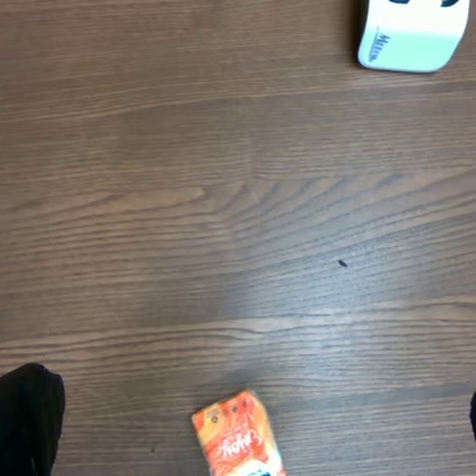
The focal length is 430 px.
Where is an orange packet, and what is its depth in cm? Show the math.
Position in the image: (232, 425)
Opposite edges: (204, 453), (271, 431)
Size in the image = √((271 − 204)² + (453 − 431)²) = 71 px
Physical size ≈ 5.2 cm
Depth = focal length × physical size / size in the image = 430 × 5.2 / 71 = 31.5 cm
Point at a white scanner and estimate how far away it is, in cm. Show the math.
Position in the image: (414, 28)
Opposite edges: (362, 36), (462, 36)
Size in the image = 462 − 362 = 100 px
Physical size ≈ 8.8 cm
Depth = focal length × physical size / size in the image = 430 × 8.8 / 100 = 37.8 cm
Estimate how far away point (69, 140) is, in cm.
40.4
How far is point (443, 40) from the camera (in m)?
0.389
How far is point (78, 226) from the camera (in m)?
0.384
